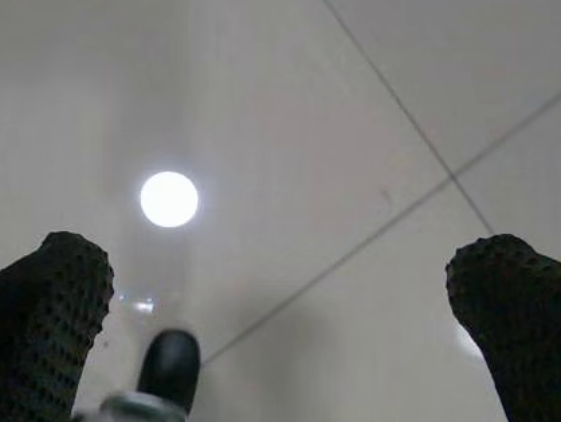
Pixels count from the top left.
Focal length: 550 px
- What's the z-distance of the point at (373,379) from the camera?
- 63 centimeters.
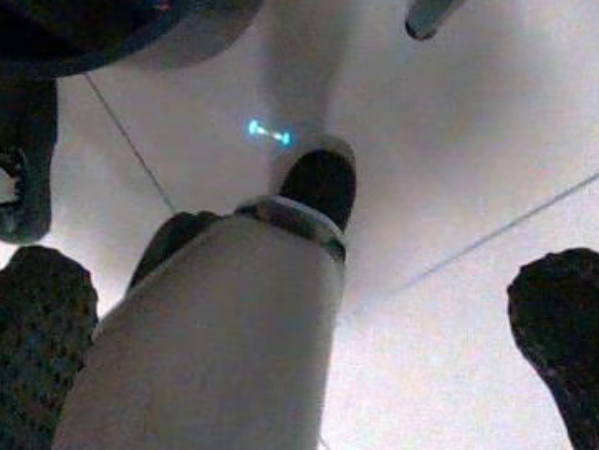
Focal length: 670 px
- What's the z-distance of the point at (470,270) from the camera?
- 58 centimeters.
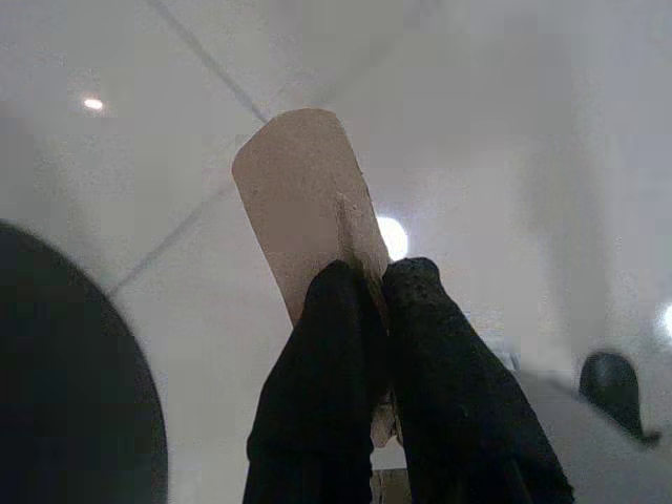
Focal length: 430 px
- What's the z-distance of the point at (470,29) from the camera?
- 52 centimeters.
